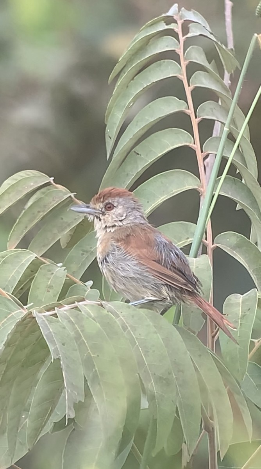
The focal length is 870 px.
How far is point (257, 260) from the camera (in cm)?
66.7
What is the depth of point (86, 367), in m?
0.527
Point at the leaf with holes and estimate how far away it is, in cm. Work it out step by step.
Position in the image: (124, 365)
Edges: (103, 309), (131, 441)
Span in pixels = √((131 - 103)² + (441 - 309)²) = 135 px
Real span ≈ 8.3 cm
Distance from the camera = focal length × real span / span in pixels = 870 × 8.3 / 135 = 53.5 cm
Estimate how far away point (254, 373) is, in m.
0.666
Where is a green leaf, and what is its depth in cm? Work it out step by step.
Position in the image: (159, 372)
Edges: (128, 305), (193, 448)
Span in pixels = √((193 - 128)² + (448 - 305)²) = 157 px
Real span ≈ 9.9 cm
Distance from the camera = focal length × real span / span in pixels = 870 × 9.9 / 157 = 54.9 cm
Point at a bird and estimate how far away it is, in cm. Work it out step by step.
Position in the image: (142, 256)
Edges: (91, 199), (233, 340)
Span in pixels = √((233 - 91)² + (340 - 199)²) = 200 px
Real span ≈ 16.9 cm
Distance from the camera = focal length × real span / span in pixels = 870 × 16.9 / 200 = 73.5 cm
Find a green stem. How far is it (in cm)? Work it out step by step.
Position in the image: (218, 158)
Edges: (192, 255), (255, 34)
Span in pixels = √((255 - 192)² + (255 - 34)²) = 230 px
Real span ≈ 17.1 cm
Distance from the camera = focal length × real span / span in pixels = 870 × 17.1 / 230 = 64.7 cm
